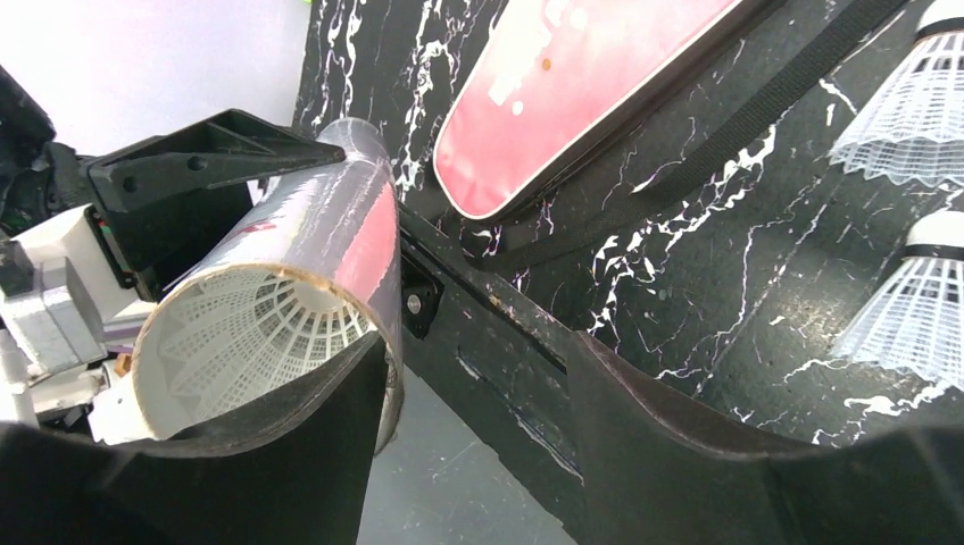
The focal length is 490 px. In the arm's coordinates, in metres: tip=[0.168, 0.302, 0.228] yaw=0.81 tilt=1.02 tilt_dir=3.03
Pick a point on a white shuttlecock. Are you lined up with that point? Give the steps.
White shuttlecock: at (925, 153)
Where the gripper would land if lowered straight down: (725, 280)
Gap right in the image ≈ 0.087 m
Gap up in the image ≈ 0.069 m
Image right, in the arm's axes = (cos(yaw), sin(yaw)) = (cos(0.81), sin(0.81)) = (0.689, 0.724)
Image up, in the arm's axes = (-sin(yaw), cos(yaw)) = (-0.724, 0.689)
Move = gap right × image right + gap up × image up = 0.087 × (0.689, 0.724) + 0.069 × (-0.724, 0.689) = (0.010, 0.111) m
Goal = tip + move = (0.168, 0.302) + (0.010, 0.111) = (0.178, 0.413) m
Distance to move = √(0.010² + 0.111²) = 0.111 m
Lined up (within 0.02 m)? 0.111 ≥ 0.02, so no
